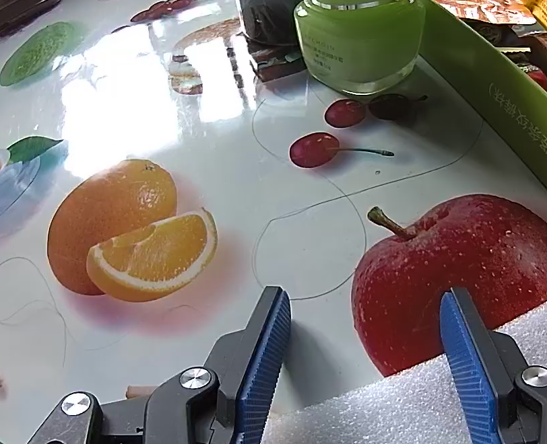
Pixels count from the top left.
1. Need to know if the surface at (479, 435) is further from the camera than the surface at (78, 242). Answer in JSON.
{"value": false}
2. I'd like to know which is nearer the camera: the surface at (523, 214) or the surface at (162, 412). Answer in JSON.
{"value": "surface at (162, 412)"}
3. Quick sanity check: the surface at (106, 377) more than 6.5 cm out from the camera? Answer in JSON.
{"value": true}
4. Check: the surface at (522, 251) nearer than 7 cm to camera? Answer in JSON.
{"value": false}
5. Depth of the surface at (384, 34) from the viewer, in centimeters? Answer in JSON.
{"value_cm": 15.3}
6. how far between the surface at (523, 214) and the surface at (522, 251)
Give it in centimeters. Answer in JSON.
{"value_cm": 1.6}
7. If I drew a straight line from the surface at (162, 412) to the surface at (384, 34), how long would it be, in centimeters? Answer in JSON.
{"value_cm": 15.4}
